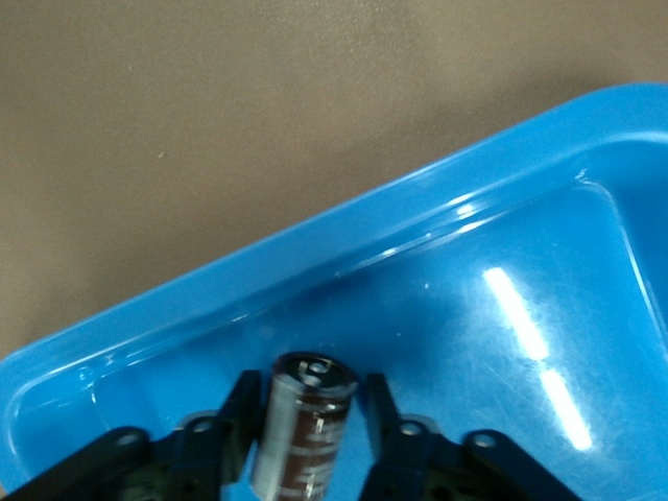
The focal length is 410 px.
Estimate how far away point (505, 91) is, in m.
0.131
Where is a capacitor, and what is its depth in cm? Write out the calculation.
Position in the image: (303, 436)
Edge pixels: (265, 422), (341, 437)
Size in the image = √((341 − 265)² + (437 − 422)²) = 77 px
Physical size ≈ 2.6 cm
Distance = focal length × physical size ÷ size in the image = 410 × 2.6 ÷ 77 = 13.8 cm
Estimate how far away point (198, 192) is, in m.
0.151
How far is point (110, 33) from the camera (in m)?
0.145
